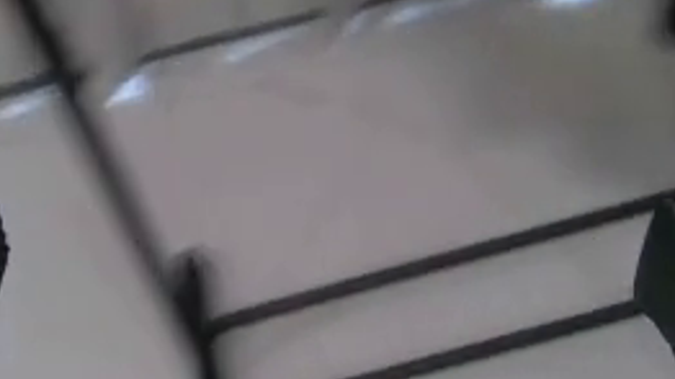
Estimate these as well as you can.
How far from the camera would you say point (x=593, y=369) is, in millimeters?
The depth is 950 mm.
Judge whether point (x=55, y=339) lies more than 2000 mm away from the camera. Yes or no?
no
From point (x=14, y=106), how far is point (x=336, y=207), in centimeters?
I get 65.2 cm.
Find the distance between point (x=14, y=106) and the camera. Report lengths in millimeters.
Somewhere near 1449 mm.
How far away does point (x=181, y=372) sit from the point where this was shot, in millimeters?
I'd say 1022 mm.
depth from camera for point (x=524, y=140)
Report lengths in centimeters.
It's 121.9 cm away.
